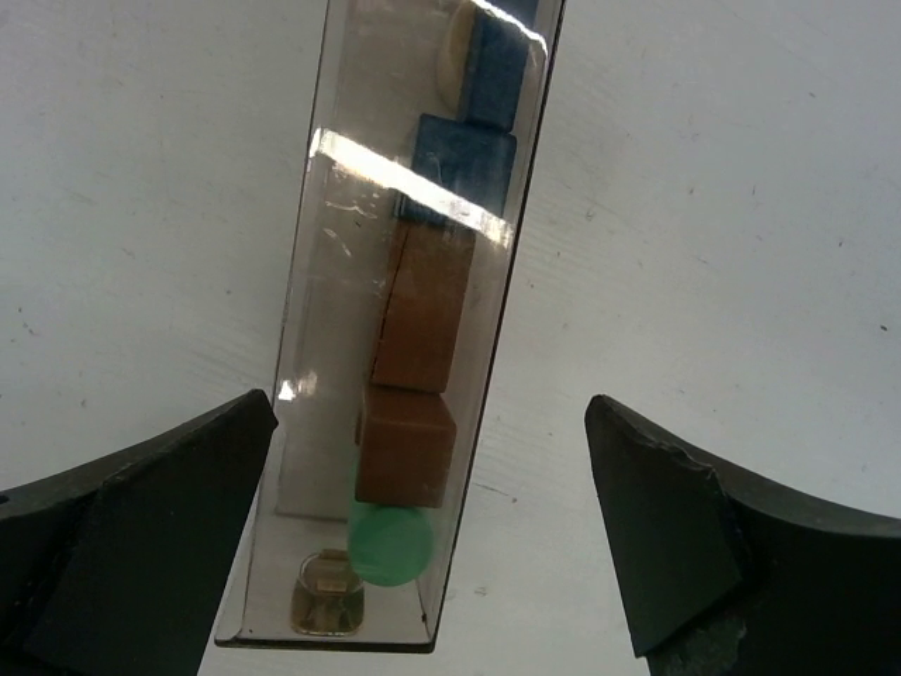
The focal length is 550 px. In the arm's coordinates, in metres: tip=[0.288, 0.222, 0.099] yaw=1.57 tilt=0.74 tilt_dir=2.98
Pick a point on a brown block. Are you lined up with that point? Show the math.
Brown block: at (408, 430)
Where the gripper would land if lowered straight down: (413, 372)
Error right in the picture ≈ -0.004 m
Error up in the picture ≈ -0.014 m
Picture right, in the arm's axes = (cos(yaw), sin(yaw)) = (cos(1.57), sin(1.57)) = (0.001, 1.000)
Picture up, in the arm's axes = (-sin(yaw), cos(yaw)) = (-1.000, 0.001)
Move = error right × picture right + error up × picture up = -0.004 × (0.001, 1.000) + (-0.014) × (-1.000, 0.001) = (0.014, -0.004) m
Target = tip + move = (0.288, 0.222) + (0.014, -0.004) = (0.302, 0.218) m
Length of the move = √(0.014² + (-0.004)²) = 0.015 m
Lined up (within 0.02 m)? 0.015 < 0.02, so yes
